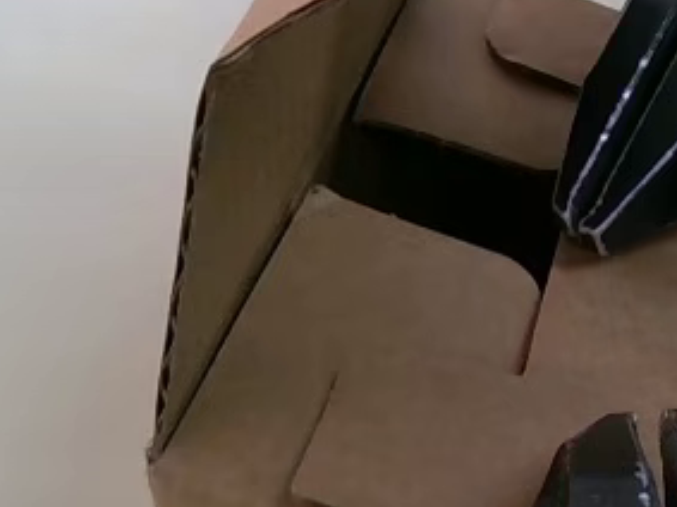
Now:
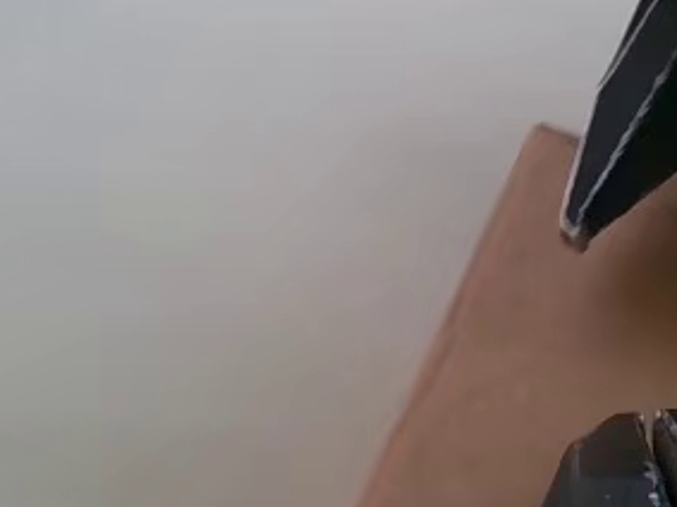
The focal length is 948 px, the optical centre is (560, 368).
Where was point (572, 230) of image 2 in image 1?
moved
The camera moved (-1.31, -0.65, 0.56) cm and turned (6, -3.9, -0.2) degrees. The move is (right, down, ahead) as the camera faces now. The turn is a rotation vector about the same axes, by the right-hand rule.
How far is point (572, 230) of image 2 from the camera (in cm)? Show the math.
Match in image 1: it moved, so can't triangulate
Depth by eye ≈ 11.8 cm
